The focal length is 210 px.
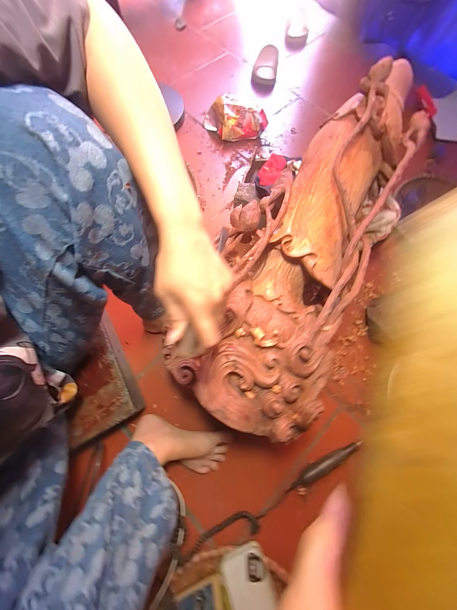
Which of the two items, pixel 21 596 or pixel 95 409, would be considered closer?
pixel 21 596

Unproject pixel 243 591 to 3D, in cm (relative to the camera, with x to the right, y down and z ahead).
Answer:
(2.7, 52.2, 37.6)

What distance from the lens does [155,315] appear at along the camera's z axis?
46.1cm

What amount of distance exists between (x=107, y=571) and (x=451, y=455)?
394 mm

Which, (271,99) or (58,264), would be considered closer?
(58,264)

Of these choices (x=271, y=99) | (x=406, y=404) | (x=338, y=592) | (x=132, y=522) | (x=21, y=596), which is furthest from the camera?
(x=271, y=99)

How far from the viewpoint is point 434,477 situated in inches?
2.68

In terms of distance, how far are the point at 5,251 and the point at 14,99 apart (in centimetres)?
12.3

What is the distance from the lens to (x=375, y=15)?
32.06 inches

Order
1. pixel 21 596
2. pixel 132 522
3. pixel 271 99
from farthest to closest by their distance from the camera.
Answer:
pixel 271 99, pixel 132 522, pixel 21 596

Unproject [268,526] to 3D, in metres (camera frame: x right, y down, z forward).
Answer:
(0.084, 0.465, 0.434)

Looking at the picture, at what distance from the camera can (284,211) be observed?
1.226 ft

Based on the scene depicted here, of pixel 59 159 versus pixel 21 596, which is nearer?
pixel 59 159

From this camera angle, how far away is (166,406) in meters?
0.495

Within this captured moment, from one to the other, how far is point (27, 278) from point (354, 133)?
50.3 centimetres

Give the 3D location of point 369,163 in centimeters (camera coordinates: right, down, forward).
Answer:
(25.7, -25.8, 37.7)

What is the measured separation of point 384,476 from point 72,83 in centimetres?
33.7

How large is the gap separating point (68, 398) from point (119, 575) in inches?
9.58

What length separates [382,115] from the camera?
351mm

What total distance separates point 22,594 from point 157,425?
9.75 inches

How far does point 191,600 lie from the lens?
372 mm

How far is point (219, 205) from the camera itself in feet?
2.214

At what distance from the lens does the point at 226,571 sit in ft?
1.277
